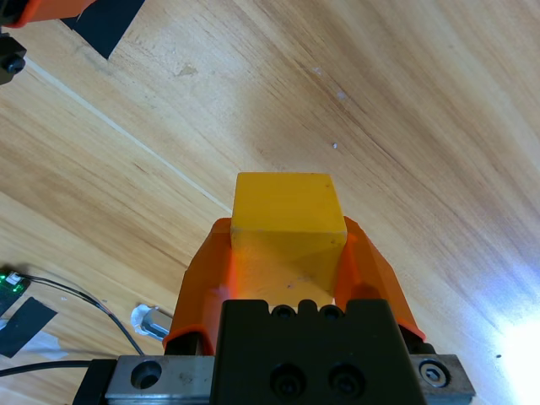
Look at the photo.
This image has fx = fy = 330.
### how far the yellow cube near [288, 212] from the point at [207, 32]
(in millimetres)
108 mm

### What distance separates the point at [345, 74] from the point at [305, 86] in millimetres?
23 mm

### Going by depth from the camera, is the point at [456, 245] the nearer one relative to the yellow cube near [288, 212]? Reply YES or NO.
NO

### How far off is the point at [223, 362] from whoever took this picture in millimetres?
68 mm

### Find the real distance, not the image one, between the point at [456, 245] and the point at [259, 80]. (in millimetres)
183 mm

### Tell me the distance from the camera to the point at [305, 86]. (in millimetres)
182 mm

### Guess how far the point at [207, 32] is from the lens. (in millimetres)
168 mm

